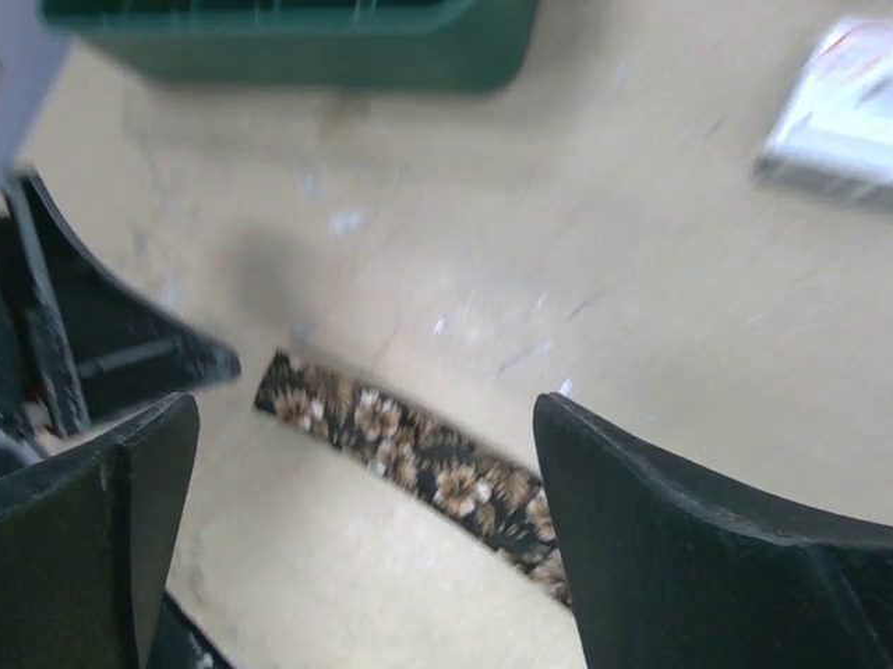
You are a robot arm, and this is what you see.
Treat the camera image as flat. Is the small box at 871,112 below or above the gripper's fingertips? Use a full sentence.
In the camera image, the small box at 871,112 is above the gripper's fingertips.

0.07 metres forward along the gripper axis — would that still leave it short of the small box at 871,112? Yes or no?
yes

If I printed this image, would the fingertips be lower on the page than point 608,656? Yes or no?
No.

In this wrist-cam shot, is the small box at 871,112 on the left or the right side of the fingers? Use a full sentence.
The small box at 871,112 lies to the gripper's right.

